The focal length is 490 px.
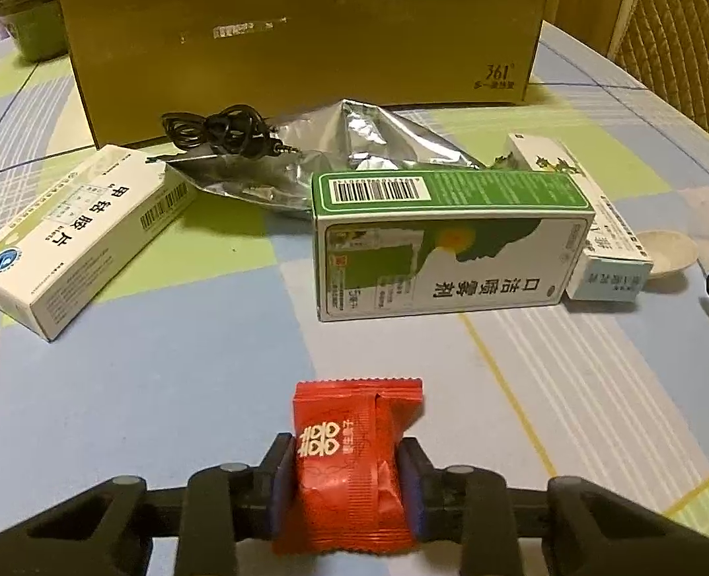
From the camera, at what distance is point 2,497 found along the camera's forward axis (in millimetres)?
145

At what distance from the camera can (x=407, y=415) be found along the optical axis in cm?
16.8

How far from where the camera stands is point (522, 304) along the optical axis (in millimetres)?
224

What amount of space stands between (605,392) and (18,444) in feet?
0.83

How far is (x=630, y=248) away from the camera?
0.684 ft

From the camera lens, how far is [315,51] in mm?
307

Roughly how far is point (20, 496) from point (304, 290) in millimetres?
155

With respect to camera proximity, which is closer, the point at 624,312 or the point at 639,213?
the point at 624,312

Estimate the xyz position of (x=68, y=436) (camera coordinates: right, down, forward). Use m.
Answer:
(-0.115, 0.058, 0.168)

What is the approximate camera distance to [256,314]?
216mm

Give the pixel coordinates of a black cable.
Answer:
(221,130)

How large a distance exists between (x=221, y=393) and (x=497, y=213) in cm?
12.9

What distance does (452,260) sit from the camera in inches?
7.81

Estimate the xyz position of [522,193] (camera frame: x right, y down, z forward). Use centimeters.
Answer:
(6.9, -3.9, 19.2)

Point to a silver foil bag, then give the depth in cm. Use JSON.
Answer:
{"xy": [353, 150], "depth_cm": 24.4}

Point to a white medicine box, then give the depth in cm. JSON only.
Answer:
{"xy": [78, 239], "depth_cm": 21.1}

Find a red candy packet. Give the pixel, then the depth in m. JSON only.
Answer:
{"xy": [349, 467], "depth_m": 0.138}

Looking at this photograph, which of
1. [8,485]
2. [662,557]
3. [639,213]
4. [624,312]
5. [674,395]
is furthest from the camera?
[639,213]

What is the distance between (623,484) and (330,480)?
11.9 cm

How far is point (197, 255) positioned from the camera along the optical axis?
241mm

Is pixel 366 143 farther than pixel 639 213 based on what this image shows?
No

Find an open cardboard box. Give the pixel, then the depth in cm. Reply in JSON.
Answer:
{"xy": [306, 21], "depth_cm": 28.7}

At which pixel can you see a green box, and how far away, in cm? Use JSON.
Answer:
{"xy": [448, 242], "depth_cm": 19.2}
